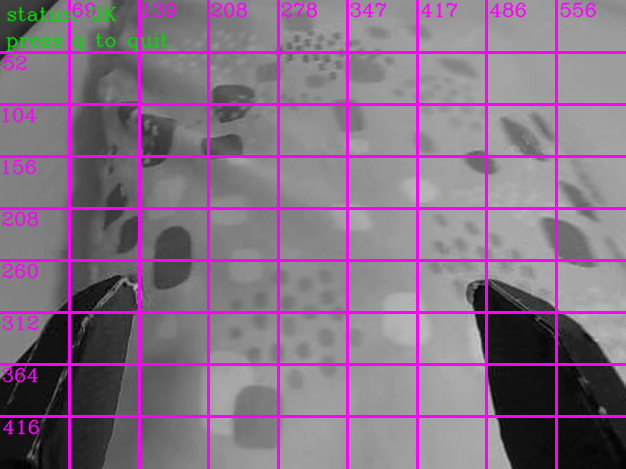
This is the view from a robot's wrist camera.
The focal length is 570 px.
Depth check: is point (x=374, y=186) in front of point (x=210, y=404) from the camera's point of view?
no

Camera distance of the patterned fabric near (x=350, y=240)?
25.3 cm

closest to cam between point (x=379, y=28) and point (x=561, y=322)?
point (x=561, y=322)

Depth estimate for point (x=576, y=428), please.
8.0 cm

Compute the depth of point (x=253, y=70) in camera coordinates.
33.6 cm

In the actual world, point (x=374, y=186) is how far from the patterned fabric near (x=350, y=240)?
3.6 cm

